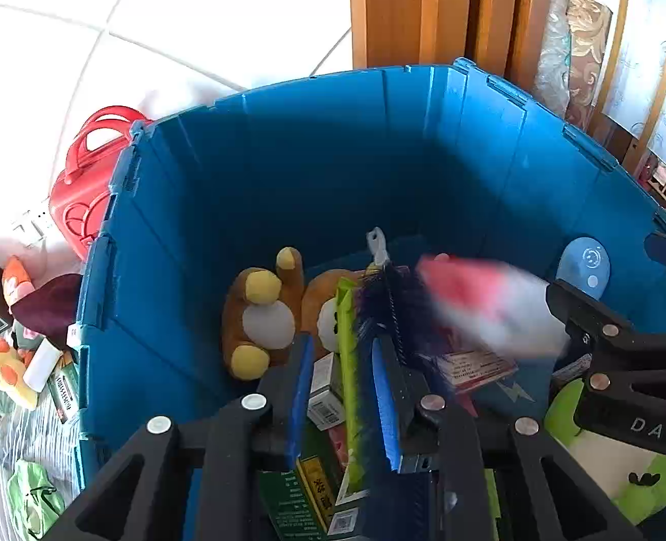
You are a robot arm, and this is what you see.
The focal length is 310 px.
depth gap the surface at x=154, y=108 vs the blue bin near x=290, y=183	3.3 in
depth gap the red toy case near x=80, y=193 vs the surface at x=511, y=199	1.9 in
depth gap the brown plush bear near x=264, y=316 vs the surface at x=360, y=309	1.4 in
depth gap the surface at x=435, y=38 vs the surface at x=349, y=136	2.7 in
depth reading for the surface at x=91, y=323	4.7 in
3D dist the brown plush bear near x=264, y=316 to the blue bin near x=290, y=183	7.3 in
